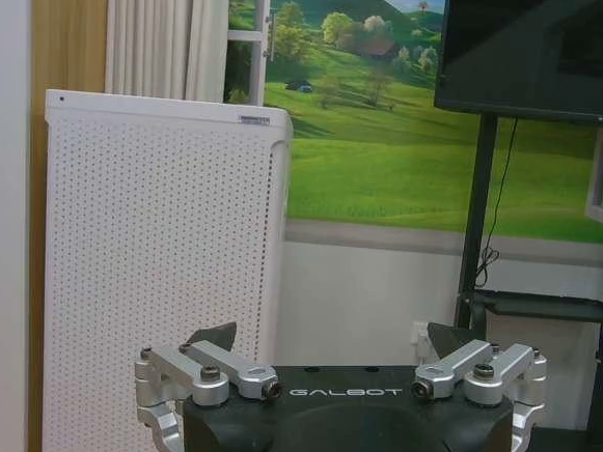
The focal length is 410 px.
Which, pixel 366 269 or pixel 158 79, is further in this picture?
pixel 366 269

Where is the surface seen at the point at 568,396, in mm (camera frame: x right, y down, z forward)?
(1001, 641, 1479)

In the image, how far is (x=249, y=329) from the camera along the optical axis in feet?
3.225

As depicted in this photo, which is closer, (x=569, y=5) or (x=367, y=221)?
(x=569, y=5)

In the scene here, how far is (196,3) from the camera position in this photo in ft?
4.242

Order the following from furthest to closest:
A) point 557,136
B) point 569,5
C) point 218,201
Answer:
point 557,136 > point 569,5 > point 218,201

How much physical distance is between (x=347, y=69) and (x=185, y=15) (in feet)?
1.805

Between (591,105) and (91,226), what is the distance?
138.7 cm

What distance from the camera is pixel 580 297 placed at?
56.94 inches

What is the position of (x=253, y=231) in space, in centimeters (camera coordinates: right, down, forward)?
(-11.2, 1.4, 96.2)

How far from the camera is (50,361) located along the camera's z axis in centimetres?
102.3

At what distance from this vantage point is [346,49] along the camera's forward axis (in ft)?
4.659

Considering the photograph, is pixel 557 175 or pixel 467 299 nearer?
pixel 467 299

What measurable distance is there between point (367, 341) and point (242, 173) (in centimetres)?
87.6

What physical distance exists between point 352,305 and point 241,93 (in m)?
0.859

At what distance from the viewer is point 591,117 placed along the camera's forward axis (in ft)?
3.796

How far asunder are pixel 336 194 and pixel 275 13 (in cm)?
65.7

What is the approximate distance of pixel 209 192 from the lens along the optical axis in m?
0.959

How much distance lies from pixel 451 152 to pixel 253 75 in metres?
0.747

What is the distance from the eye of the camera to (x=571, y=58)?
44.86 inches

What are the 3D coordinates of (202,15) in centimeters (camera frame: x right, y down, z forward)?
(-30.6, -65.7, 128.9)

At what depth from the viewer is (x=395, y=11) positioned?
1.400m

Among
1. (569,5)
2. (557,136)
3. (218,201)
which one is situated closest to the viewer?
(218,201)
